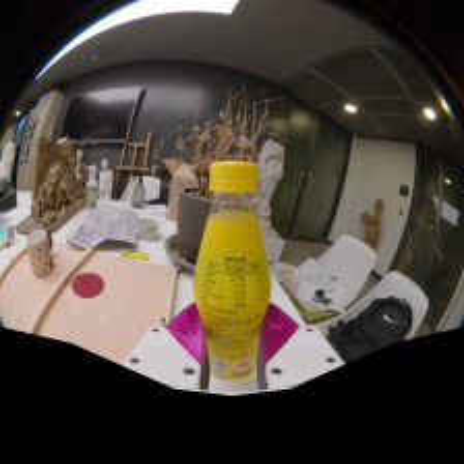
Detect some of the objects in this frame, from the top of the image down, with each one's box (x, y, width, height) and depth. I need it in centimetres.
- white statue: [255, 139, 29, 81]; 210.0 cm
- white statue: [99, 160, 15, 41]; 189.0 cm
- brown paper bag: [168, 164, 31, 58]; 77.4 cm
- white chair: [143, 176, 19, 25]; 166.4 cm
- gray plant pot: [176, 189, 35, 76]; 44.1 cm
- white chair: [317, 236, 60, 71]; 103.1 cm
- red round coaster: [72, 273, 32, 25]; 30.0 cm

